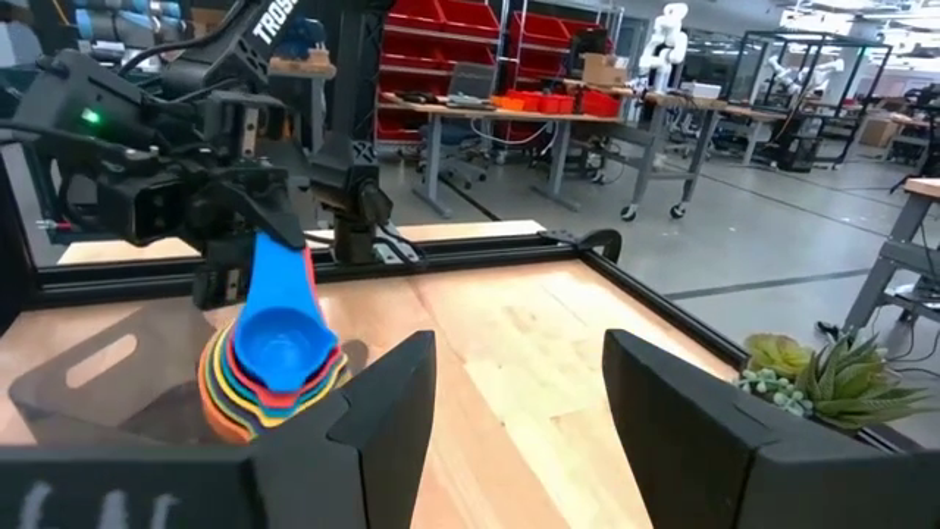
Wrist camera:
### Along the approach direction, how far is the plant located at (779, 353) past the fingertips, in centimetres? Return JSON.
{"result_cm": 27.7}

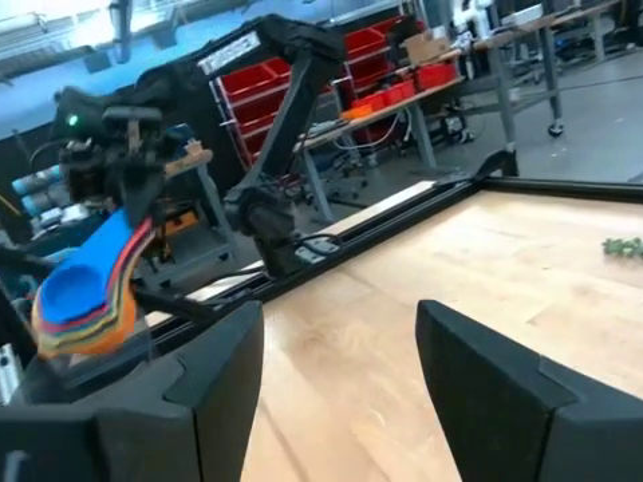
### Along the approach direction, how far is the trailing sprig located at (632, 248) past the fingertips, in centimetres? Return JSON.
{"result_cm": 28.7}

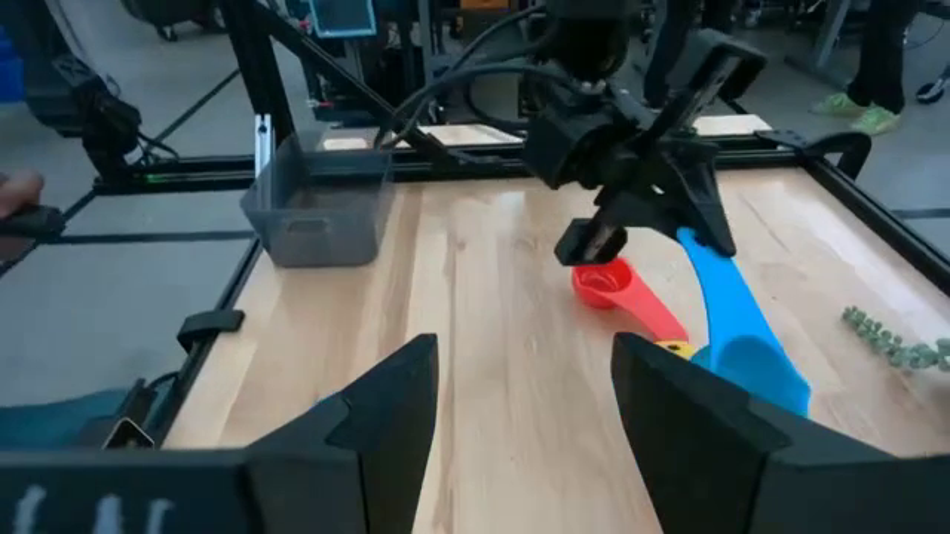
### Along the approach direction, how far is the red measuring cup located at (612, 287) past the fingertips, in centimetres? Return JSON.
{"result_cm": 33.7}

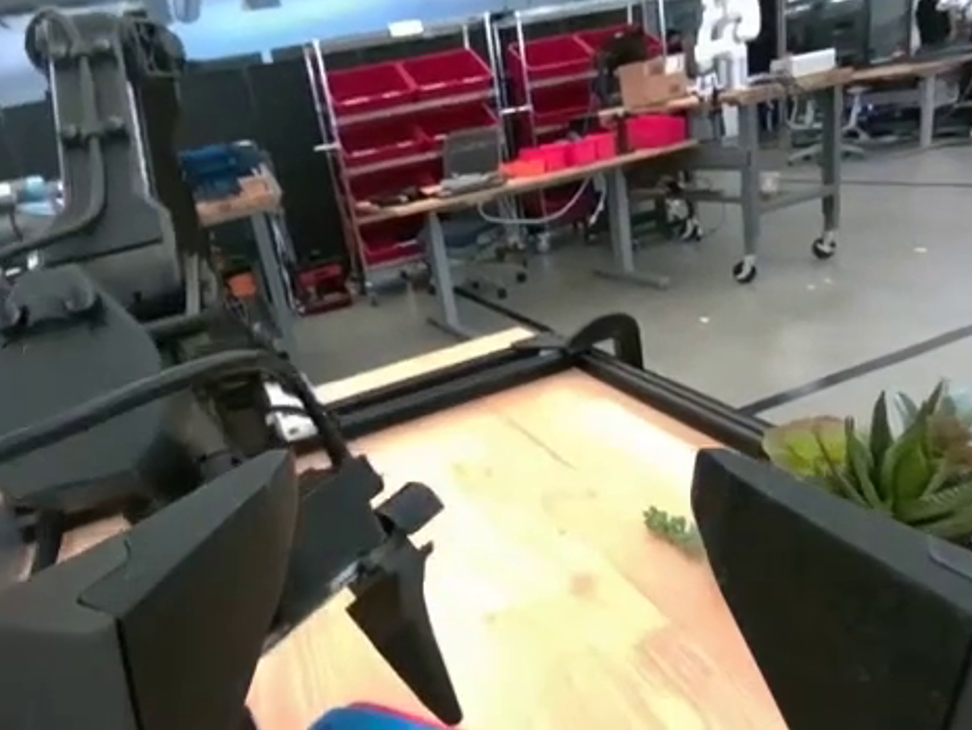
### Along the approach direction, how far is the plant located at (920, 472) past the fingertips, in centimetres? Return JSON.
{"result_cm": 17.4}

